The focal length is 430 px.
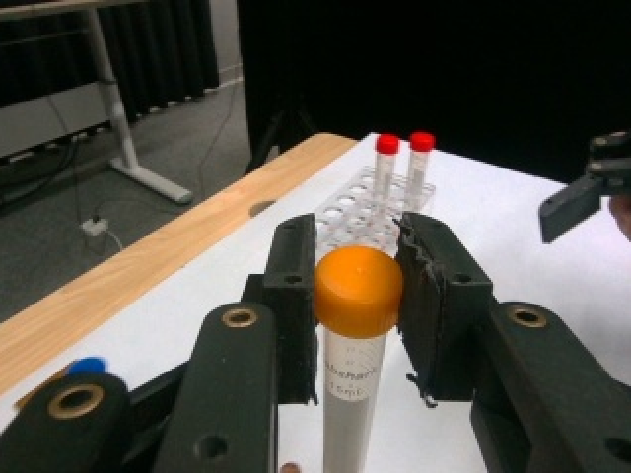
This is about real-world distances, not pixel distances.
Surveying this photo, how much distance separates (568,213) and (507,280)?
0.185 meters

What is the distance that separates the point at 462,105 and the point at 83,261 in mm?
1254

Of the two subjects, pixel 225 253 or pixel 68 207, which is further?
pixel 68 207

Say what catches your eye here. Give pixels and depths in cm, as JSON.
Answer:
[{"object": "orange-capped tube", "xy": [353, 375], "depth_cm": 10.4}]

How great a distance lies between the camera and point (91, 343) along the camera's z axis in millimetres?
354

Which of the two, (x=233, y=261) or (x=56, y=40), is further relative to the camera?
(x=56, y=40)

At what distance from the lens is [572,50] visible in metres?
0.850

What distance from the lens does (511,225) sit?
489 millimetres

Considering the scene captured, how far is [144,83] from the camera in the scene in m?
2.289

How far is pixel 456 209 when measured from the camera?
1.699 ft

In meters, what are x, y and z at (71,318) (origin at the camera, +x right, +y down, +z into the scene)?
(-0.230, 0.077, 0.403)

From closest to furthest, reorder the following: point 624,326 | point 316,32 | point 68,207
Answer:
point 624,326 < point 316,32 < point 68,207

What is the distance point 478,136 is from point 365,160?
1.991 ft

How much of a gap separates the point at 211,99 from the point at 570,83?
2.156 metres

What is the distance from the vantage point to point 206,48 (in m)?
2.491

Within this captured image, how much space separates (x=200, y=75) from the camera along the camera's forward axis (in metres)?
2.527

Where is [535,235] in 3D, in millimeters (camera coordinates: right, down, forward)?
(246, -1, 476)

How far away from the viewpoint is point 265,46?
57.54 inches
